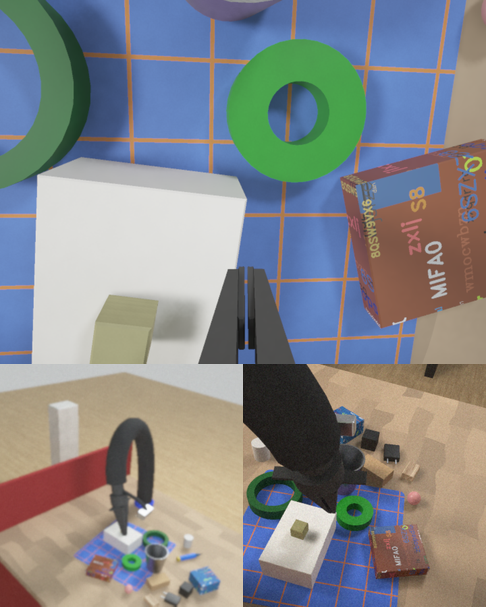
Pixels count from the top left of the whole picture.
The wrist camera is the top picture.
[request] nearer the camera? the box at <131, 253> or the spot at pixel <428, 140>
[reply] box at <131, 253>
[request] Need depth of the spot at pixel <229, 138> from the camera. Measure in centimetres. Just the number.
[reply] 19.2
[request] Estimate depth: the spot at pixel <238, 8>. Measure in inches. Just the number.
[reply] 4.7
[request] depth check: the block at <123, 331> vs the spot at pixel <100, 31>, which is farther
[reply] spot at pixel <100, 31>
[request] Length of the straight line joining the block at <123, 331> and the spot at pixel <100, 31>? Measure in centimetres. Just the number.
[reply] 14.2
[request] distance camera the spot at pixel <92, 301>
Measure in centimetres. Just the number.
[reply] 15.0
